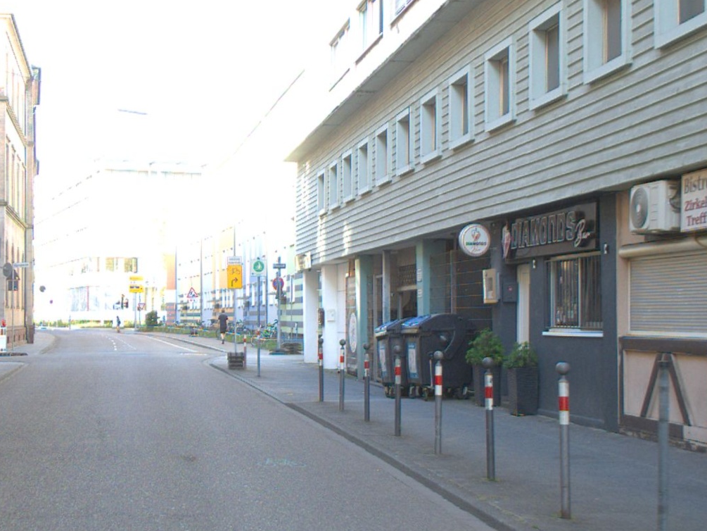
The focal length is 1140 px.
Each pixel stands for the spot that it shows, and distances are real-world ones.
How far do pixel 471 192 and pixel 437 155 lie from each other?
1945 millimetres

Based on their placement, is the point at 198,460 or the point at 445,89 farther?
the point at 445,89

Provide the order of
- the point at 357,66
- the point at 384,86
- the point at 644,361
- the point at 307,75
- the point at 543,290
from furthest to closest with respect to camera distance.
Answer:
the point at 307,75 → the point at 357,66 → the point at 384,86 → the point at 543,290 → the point at 644,361

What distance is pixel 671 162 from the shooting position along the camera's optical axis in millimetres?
12845

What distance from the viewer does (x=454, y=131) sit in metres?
20.3

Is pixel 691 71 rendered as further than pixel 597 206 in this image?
No

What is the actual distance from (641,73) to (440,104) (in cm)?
771

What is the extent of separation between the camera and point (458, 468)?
11620mm

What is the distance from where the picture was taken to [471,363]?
61.9 feet

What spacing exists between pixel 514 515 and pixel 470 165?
11094mm

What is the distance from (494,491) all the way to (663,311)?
15.5 ft

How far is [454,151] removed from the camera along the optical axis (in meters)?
20.1

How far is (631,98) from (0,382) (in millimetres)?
17914

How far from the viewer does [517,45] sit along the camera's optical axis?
17383mm

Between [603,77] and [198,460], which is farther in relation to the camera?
[603,77]

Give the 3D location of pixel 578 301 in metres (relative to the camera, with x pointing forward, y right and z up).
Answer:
(16.29, 3.12, -0.49)

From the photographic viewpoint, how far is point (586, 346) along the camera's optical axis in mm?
15654

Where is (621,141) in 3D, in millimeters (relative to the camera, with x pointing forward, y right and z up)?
(14018, 3181, 1401)

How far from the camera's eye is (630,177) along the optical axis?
13.8 meters

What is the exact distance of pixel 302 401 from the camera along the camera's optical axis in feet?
70.5

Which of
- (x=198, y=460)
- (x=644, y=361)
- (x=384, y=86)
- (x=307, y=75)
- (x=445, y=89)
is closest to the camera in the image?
(x=198, y=460)

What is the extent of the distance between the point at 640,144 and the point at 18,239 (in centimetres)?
4480

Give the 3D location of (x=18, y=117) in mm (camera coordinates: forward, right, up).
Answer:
(53946, -16173, 6850)
